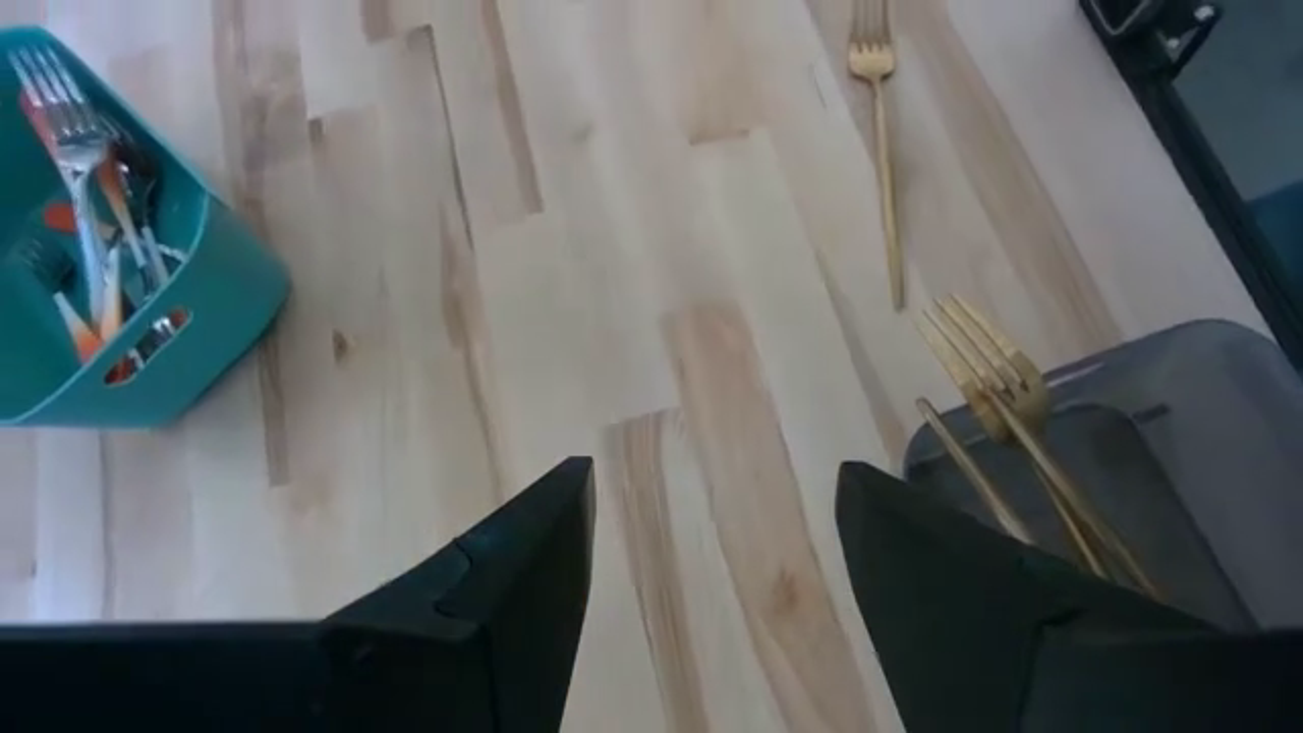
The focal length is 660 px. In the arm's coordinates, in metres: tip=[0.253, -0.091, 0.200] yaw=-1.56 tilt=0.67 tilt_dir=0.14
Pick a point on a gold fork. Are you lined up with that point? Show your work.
Gold fork: at (870, 53)
Spot straight below the gripper: (726, 553)
Error right in the image ≈ 0.090 m
Error up in the image ≈ 0.270 m
Image right, in the arm's axes = (cos(yaw), sin(yaw)) = (cos(-1.56), sin(-1.56)) = (0.011, -1.000)
Image up, in the arm's axes = (-sin(yaw), cos(yaw)) = (1.000, 0.011)
Move = error right × image right + error up × image up = 0.090 × (0.011, -1.000) + 0.270 × (1.000, 0.011) = (0.271, -0.087) m
Goal = tip + move = (0.253, -0.091) + (0.271, -0.087) = (0.524, -0.178) m
Distance to move = √(0.271² + (-0.087)²) = 0.285 m
Lined up (within 0.02 m)? 0.285 ≥ 0.02, so no
